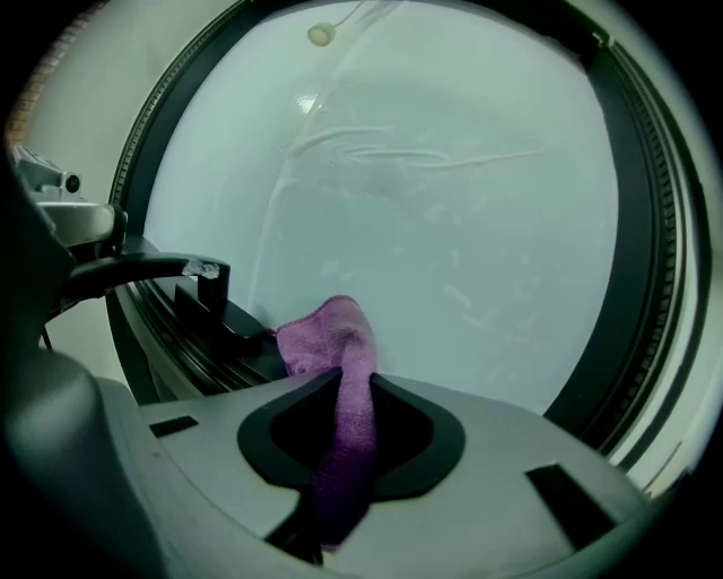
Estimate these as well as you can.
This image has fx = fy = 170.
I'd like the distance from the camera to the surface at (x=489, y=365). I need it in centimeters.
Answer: around 13.4 centimeters
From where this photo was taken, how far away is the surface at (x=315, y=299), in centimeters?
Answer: around 15.1 centimeters
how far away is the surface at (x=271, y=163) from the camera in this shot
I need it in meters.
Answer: around 0.138 meters
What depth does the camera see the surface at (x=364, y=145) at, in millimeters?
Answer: around 123 millimeters
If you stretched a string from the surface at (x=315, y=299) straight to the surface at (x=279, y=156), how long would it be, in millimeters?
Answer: around 148 millimeters
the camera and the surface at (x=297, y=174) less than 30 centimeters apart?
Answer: yes
